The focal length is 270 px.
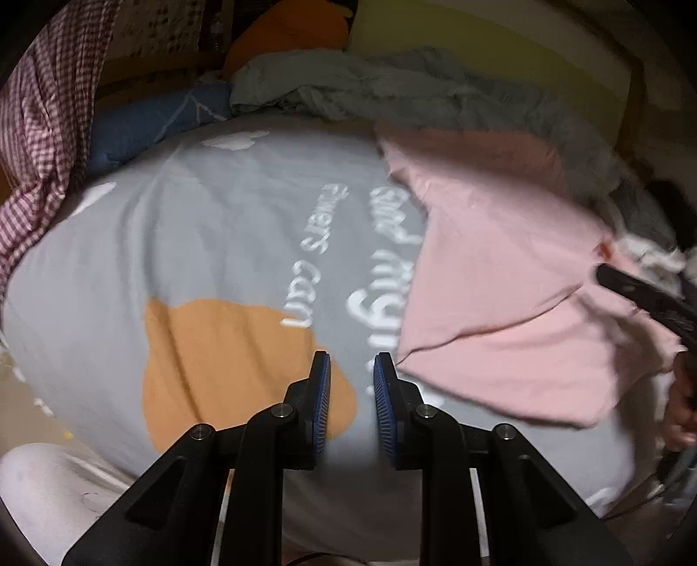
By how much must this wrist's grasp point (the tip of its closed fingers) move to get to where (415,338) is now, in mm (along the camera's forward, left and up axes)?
(3, -36, 10)

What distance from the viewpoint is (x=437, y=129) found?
0.524m

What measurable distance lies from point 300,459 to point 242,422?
39 mm

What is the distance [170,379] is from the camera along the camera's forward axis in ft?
0.324

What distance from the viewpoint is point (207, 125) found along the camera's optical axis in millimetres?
444

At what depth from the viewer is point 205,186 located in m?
0.211

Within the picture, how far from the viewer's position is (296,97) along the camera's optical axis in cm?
50.1

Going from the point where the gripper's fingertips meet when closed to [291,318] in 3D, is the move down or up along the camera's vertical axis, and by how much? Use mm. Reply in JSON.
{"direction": "up", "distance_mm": 21}

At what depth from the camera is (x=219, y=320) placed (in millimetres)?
121

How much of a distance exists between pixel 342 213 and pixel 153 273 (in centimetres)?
14.2

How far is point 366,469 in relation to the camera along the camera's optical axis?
0.088 meters

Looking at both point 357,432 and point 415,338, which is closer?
point 357,432

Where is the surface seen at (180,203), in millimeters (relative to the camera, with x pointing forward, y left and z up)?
(187, 141, 74)

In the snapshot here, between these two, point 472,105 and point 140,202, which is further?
point 472,105

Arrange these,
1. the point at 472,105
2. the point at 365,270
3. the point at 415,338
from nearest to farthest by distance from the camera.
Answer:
the point at 415,338 < the point at 365,270 < the point at 472,105

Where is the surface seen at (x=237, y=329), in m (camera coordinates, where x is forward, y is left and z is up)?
(0.120, 0.052, -0.019)

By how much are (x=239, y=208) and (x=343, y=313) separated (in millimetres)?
123

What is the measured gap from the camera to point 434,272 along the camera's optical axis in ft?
0.536

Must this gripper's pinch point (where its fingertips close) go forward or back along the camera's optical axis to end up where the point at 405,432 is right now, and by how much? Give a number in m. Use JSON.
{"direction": "back", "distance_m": 0.060}

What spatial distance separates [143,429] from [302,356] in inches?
3.43

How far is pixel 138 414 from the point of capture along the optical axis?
0.086 m

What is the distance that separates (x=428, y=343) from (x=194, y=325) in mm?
119

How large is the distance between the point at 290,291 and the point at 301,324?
22mm

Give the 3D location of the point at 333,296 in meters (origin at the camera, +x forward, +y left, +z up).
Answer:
(0.142, 0.007, -0.003)

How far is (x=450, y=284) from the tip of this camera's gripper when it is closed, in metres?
0.080

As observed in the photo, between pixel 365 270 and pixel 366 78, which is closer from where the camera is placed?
pixel 365 270

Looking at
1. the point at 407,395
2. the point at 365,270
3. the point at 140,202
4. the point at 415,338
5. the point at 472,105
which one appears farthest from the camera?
the point at 472,105
